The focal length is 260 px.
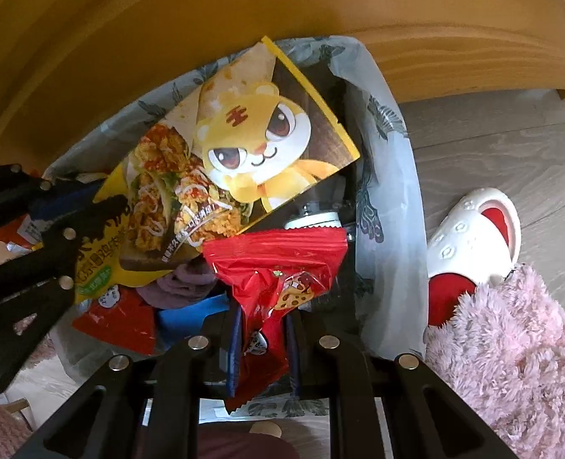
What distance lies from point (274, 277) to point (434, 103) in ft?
1.150

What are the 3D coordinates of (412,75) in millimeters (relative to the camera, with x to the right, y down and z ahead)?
(119, -136, 182)

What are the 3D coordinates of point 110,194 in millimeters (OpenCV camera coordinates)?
(-91, -19, 117)

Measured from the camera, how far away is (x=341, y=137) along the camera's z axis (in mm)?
110

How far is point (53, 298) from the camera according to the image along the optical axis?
0.075 m

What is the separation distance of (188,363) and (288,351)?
3.6cm

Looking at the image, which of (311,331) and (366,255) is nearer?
(311,331)

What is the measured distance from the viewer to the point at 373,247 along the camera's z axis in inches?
5.04

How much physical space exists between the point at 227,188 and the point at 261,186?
0.053ft

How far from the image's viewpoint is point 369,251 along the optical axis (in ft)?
0.430

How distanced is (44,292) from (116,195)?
0.213ft

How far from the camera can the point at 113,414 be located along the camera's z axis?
43mm

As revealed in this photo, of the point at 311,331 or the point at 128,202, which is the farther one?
the point at 128,202

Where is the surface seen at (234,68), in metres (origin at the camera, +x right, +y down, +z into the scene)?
(-0.021, -0.075, 0.104)

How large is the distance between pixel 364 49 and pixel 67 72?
0.513 ft

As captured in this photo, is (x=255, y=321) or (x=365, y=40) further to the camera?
(x=365, y=40)

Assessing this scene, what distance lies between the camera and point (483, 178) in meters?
0.282

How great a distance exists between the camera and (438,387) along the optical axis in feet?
0.185

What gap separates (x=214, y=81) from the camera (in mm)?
106

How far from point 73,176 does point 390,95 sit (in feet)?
0.587

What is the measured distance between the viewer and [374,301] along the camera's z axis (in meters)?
0.131
